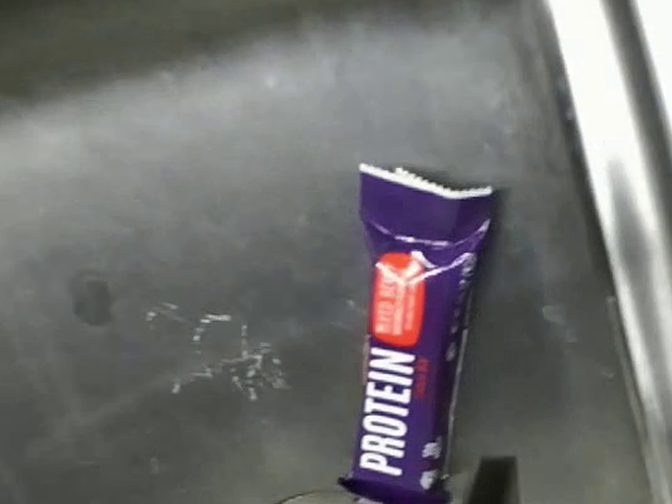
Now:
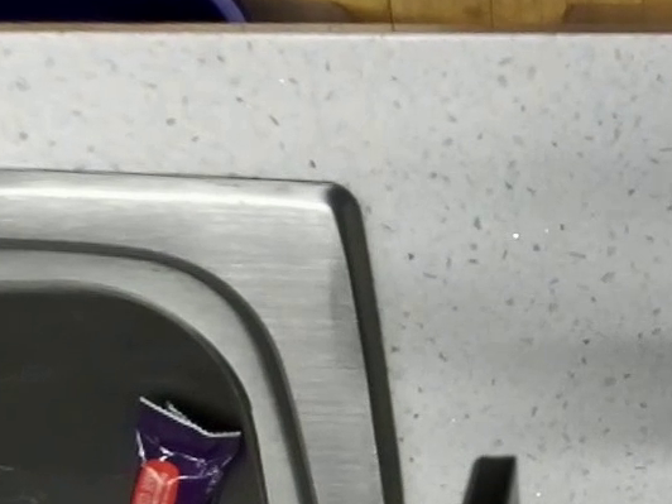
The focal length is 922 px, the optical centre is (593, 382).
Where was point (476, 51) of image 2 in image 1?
out of view
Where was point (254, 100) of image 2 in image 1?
out of view
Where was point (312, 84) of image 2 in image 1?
out of view
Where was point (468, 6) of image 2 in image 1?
out of view
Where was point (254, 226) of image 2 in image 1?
out of view
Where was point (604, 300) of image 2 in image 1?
out of view
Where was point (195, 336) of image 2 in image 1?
out of view
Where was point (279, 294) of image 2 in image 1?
out of view
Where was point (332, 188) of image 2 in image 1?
out of view
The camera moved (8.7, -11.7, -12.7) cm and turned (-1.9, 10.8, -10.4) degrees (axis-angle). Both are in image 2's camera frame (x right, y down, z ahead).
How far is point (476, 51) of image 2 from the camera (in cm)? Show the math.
Match in image 1: out of view, so can't triangulate
Estimated depth: about 26.7 cm
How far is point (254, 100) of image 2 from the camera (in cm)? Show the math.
Match in image 1: out of view, so can't triangulate
Estimated depth: about 27.3 cm
